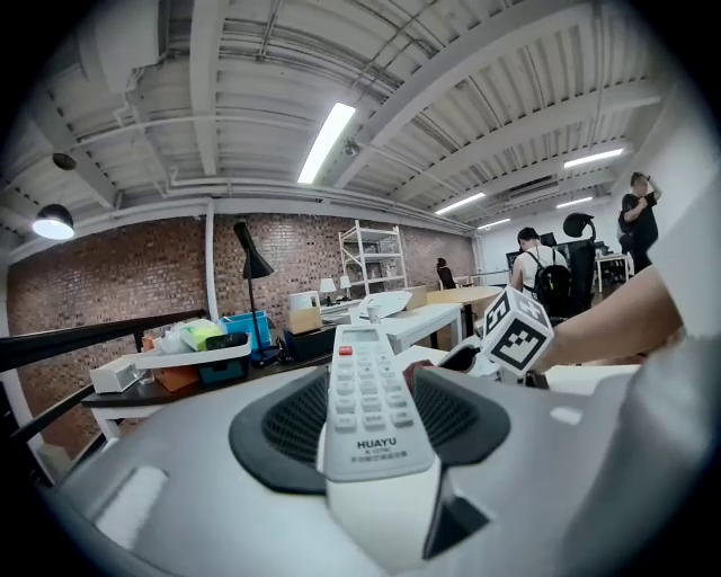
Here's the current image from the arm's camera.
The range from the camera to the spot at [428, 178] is 2.89 metres.
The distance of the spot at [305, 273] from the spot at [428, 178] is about 2.90 metres.
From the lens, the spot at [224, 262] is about 2.07 metres away.
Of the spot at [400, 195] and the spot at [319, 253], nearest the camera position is the spot at [319, 253].
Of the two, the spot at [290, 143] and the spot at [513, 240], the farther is the spot at [513, 240].
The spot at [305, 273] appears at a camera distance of 2.75 metres.
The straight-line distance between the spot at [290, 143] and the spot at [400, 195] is 2.48 metres.
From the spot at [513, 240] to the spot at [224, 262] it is 7.83 metres.
